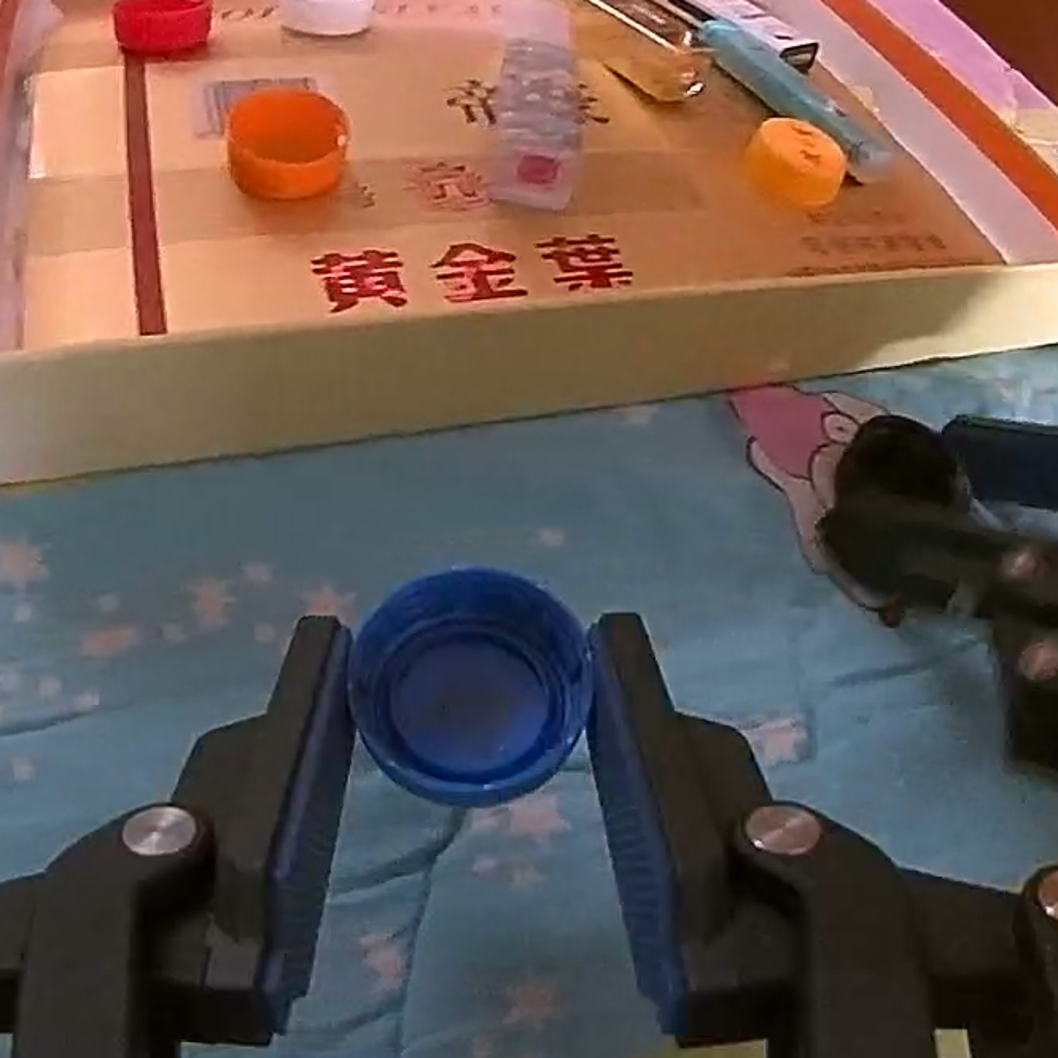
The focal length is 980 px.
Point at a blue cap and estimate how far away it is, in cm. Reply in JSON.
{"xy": [470, 669], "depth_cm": 12.1}
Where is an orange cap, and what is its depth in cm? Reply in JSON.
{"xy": [285, 137], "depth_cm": 22.8}
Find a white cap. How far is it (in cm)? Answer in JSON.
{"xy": [328, 8], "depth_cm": 28.1}
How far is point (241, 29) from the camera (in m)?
0.284
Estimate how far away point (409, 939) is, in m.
0.125
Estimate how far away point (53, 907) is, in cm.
6.6
